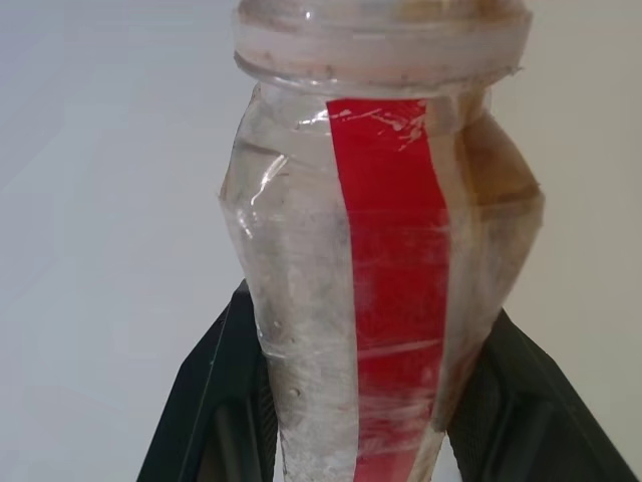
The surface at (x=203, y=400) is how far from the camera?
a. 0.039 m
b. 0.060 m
b
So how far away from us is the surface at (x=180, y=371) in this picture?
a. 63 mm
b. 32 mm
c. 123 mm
a
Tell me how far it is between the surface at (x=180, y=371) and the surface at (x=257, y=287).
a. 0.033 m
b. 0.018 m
b
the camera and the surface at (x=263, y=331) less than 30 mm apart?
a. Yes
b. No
b
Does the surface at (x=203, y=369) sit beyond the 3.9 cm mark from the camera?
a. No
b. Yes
b
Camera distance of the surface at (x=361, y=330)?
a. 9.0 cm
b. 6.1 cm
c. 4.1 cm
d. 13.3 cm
b
